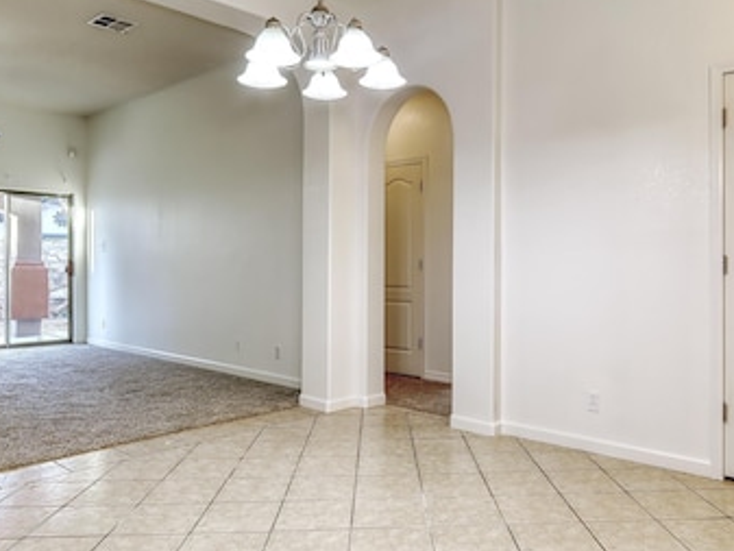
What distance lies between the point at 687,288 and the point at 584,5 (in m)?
1.84

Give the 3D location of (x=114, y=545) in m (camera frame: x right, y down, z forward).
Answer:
(-1.04, 1.12, 2.75)

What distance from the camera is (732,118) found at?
10.3 ft

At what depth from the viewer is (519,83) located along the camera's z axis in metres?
4.07

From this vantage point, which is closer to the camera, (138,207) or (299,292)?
(299,292)

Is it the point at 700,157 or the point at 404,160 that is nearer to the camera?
the point at 700,157

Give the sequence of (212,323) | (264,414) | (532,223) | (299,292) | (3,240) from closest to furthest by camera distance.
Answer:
(532,223) < (264,414) < (299,292) < (212,323) < (3,240)

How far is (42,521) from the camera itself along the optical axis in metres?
3.04

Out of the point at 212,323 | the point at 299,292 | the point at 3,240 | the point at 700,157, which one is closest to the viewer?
the point at 700,157

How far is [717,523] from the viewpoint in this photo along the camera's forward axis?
2.70 meters

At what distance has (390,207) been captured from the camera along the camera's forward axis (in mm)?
6899

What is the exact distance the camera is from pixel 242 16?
14.4ft

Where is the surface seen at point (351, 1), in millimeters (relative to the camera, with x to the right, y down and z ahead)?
(-98, -2109, 4817)

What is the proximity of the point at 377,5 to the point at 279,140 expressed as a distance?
6.42 feet

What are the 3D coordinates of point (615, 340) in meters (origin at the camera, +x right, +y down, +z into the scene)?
(1.49, 0.39, 3.63)

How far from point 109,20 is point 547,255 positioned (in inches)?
166

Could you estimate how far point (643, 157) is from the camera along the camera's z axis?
3.48 meters

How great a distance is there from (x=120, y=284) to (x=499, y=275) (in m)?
6.25

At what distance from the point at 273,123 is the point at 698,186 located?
432 centimetres

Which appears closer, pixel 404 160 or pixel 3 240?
pixel 404 160

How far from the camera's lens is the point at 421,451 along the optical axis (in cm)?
391

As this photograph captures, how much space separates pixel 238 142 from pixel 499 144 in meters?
3.59

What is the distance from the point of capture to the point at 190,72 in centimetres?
722
